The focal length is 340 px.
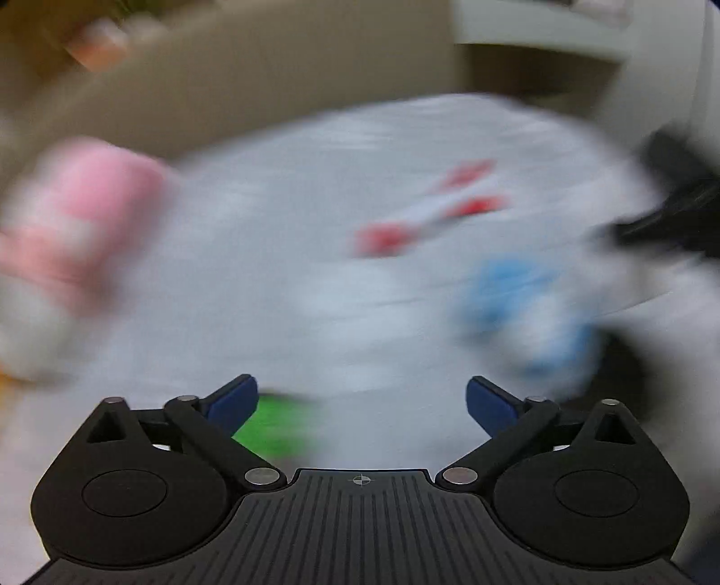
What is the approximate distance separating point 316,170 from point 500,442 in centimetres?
49.0

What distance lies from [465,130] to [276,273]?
1.329 feet

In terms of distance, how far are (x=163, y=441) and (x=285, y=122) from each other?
0.733m

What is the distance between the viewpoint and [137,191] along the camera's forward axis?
17.22 inches

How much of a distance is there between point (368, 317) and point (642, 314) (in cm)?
27.7

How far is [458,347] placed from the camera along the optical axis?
0.886 feet

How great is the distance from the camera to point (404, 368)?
0.267 meters

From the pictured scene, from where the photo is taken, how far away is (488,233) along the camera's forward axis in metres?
0.346

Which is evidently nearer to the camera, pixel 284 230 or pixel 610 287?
pixel 610 287

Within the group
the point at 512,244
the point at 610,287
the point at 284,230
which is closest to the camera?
the point at 610,287

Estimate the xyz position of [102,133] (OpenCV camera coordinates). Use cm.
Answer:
(-59.0, -37.5, 52.4)

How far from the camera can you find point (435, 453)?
0.723 ft

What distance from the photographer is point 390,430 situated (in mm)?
237

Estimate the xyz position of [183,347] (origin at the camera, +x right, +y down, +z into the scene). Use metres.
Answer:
(-0.187, 0.051, 0.316)

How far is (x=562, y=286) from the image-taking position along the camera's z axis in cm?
28.7

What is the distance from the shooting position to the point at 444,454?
219 mm

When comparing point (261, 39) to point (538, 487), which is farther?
point (261, 39)

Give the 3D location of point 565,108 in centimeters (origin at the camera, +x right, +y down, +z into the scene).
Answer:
(99.5, -92.9, 123.1)

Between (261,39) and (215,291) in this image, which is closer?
(215,291)

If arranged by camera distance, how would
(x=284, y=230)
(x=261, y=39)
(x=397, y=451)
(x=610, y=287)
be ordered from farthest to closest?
(x=261, y=39), (x=284, y=230), (x=610, y=287), (x=397, y=451)

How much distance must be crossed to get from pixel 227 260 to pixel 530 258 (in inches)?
13.64

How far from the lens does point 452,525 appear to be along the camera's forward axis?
48 millimetres

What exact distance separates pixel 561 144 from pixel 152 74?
0.787 metres
